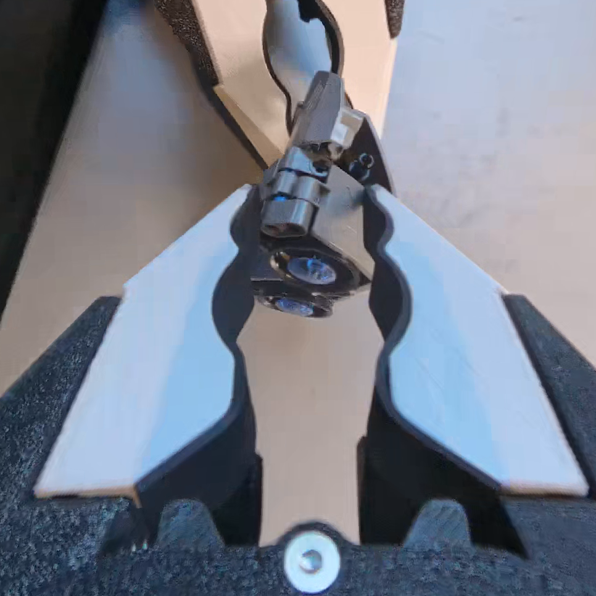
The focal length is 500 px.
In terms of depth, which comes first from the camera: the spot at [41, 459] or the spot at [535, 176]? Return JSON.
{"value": "spot at [41, 459]"}
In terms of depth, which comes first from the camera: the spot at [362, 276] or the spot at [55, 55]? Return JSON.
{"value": "spot at [362, 276]"}
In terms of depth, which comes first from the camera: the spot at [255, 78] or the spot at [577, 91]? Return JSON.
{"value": "spot at [255, 78]"}
